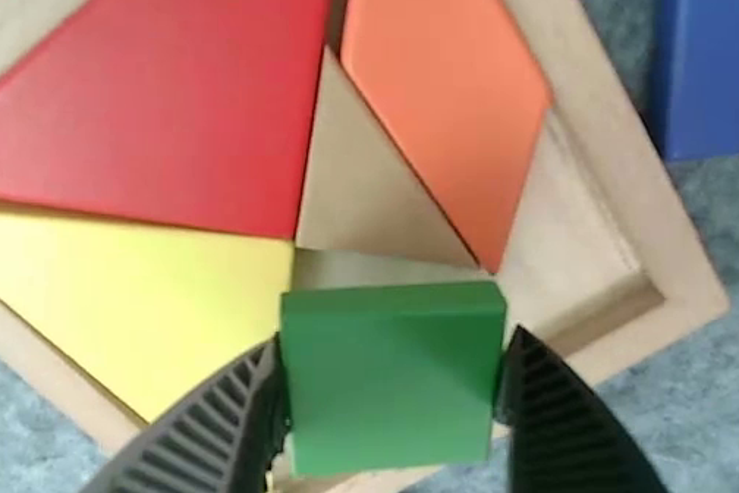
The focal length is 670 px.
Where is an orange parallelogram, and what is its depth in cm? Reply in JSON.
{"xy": [440, 68], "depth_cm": 10.4}
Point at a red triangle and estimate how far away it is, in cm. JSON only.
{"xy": [170, 84], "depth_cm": 10.3}
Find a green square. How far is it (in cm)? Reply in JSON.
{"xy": [392, 377], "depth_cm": 11.1}
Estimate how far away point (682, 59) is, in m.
0.11
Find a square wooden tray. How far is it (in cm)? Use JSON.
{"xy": [623, 163], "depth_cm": 11.2}
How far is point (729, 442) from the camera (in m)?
0.15
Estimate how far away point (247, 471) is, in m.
0.10
